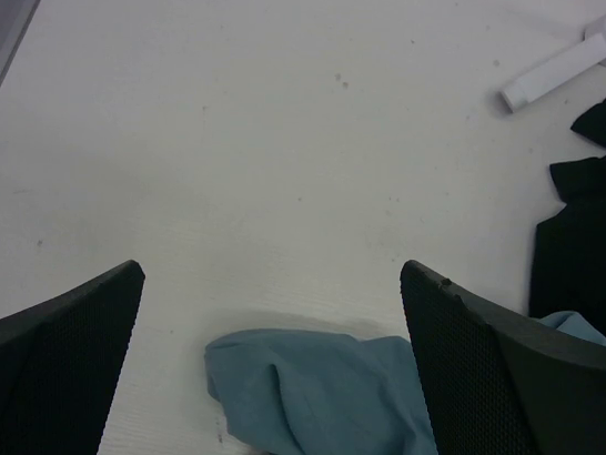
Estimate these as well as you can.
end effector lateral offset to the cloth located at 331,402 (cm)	4 right
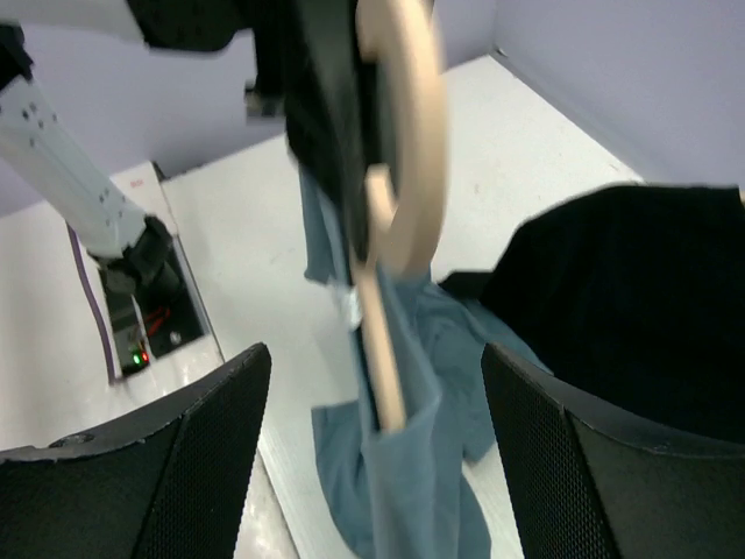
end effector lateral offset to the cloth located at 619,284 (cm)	22 right
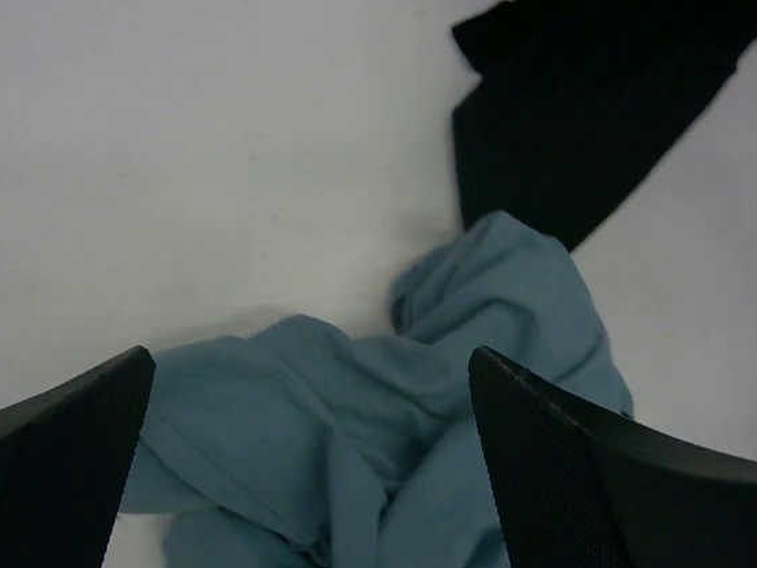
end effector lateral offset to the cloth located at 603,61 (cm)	21 right
